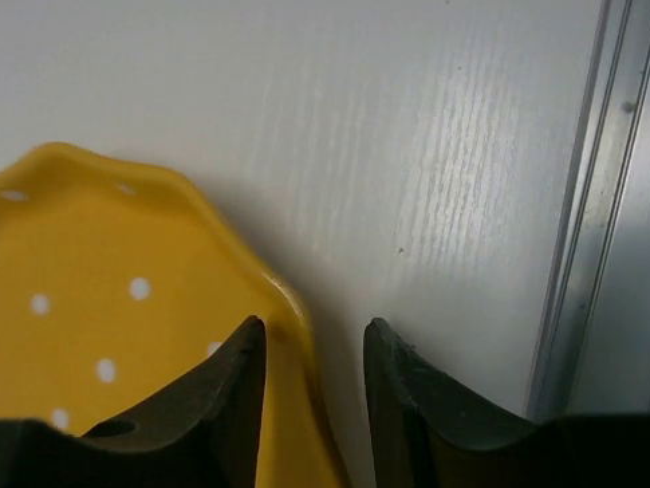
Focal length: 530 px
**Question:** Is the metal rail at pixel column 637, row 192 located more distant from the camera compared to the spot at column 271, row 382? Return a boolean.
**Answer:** false

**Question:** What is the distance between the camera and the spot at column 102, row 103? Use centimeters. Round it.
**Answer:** It's about 19 cm away.

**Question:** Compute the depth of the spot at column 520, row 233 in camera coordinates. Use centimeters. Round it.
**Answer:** 14 cm or so.

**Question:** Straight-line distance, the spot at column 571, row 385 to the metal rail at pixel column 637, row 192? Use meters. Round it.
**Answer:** My estimate is 0.05 m.

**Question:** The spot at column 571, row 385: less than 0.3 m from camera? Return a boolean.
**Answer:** true

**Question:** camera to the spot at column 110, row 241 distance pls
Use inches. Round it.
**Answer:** Estimated at 7 in.

